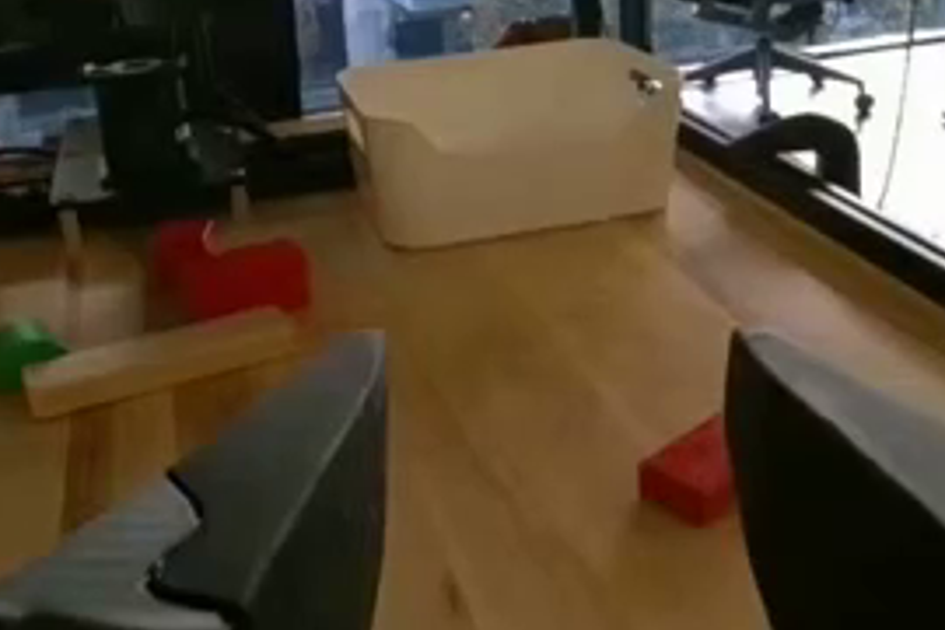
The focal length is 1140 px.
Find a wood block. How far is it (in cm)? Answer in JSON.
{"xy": [141, 365], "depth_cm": 51.9}
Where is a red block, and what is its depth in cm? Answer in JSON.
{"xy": [687, 477], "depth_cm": 40.9}
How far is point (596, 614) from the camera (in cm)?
36.3
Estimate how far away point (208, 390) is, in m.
0.517
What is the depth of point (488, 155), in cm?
65.3
